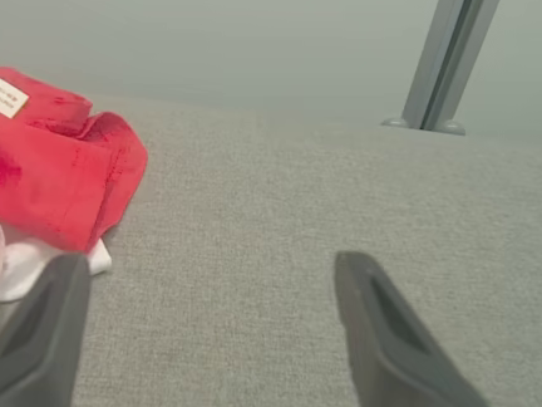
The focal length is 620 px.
[request] Give me the range from the camera to the spot at (374, 337). In m, please. Leave out the unit.
[reply] 0.084
[request] Verify: the spot at (31, 332) has smaller depth from the camera than the spot at (98, 181). (Y/N)
[reply] Y
[request] Depth to the spot at (418, 38), please. In m, please. Leave out the unit.
[reply] 0.736
[request] How far away from the viewer does the spot at (25, 133) sit (m)? Leave out the unit.
[reply] 0.295
